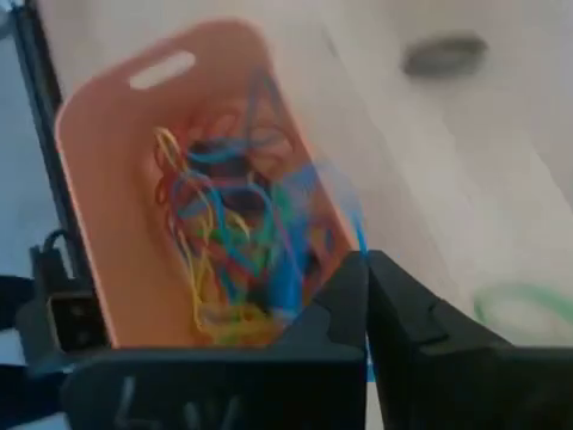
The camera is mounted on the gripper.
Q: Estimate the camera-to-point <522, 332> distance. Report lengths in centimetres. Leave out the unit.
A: 23.9
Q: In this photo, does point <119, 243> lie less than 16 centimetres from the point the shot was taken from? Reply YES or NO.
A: NO
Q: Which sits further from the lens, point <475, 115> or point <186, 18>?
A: point <186, 18>
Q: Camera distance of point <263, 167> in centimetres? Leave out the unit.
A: 29.1
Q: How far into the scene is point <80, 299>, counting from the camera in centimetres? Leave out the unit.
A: 28.8
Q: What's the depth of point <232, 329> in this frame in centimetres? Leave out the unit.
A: 26.9
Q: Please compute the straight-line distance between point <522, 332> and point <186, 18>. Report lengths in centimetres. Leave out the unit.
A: 36.1
